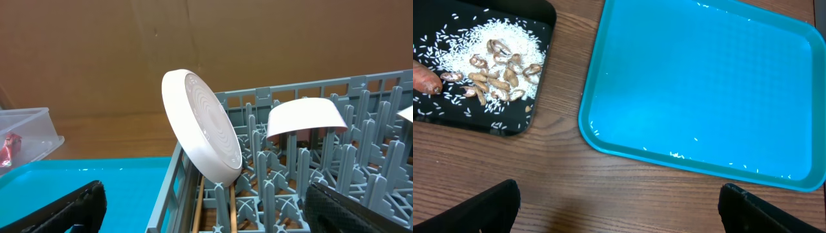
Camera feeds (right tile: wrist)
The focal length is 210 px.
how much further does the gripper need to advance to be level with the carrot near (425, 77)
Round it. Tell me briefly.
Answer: 7 inches forward.
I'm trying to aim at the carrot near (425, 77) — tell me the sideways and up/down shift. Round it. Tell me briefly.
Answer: 9 inches left and 0 inches up, roughly.
